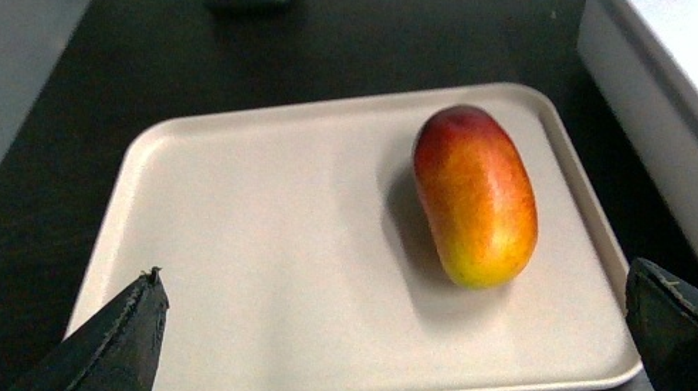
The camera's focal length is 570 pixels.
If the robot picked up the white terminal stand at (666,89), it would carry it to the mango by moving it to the left in the frame.
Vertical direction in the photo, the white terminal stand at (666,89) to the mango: down.
